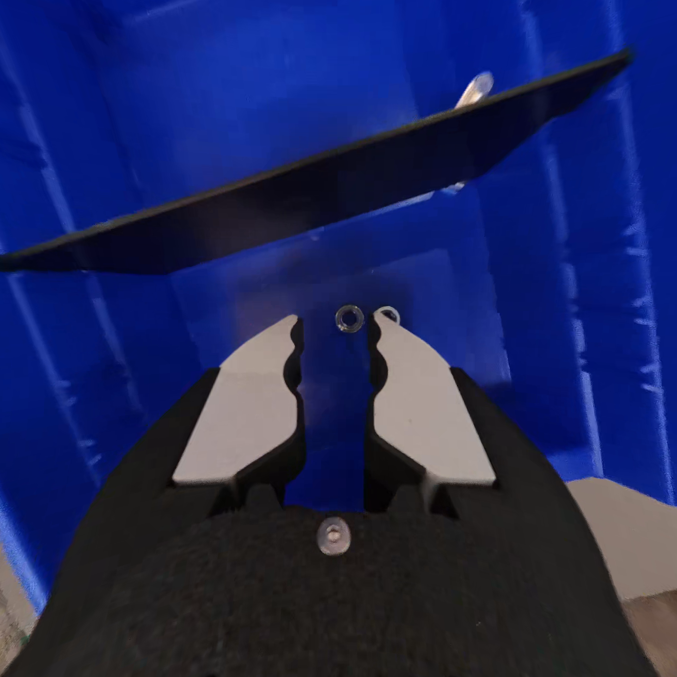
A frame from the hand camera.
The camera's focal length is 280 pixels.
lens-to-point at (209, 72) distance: 154 millimeters.
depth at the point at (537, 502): 57 millimeters.
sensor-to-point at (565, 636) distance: 39 millimeters.
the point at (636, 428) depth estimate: 107 millimeters.
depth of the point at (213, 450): 67 millimeters.
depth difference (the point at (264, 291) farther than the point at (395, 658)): 133 millimeters.
